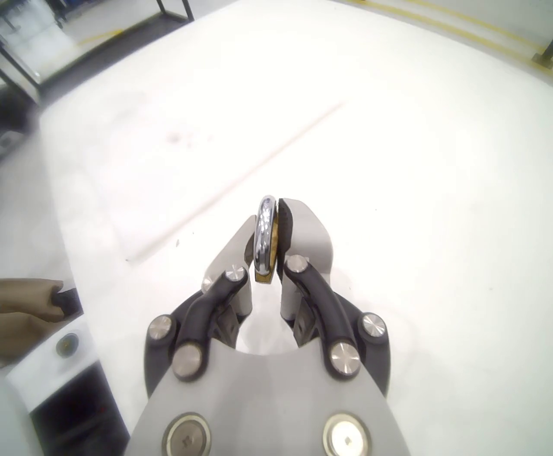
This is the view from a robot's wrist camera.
Which is nearer to us in this shot, the surface at (422, 35) or the surface at (412, 170)?
the surface at (412, 170)
Which is nearer to us in this shot, the surface at (423, 360) or the surface at (136, 74)?
the surface at (423, 360)
Which is nearer to us in this shot, the surface at (479, 367) or the surface at (292, 265)?
the surface at (292, 265)
Estimate how far from the lens the surface at (354, 215) is.
18.8 cm
Based on this photo, what's the distance between the surface at (412, 170) and the surface at (292, 265)?
18.6 cm
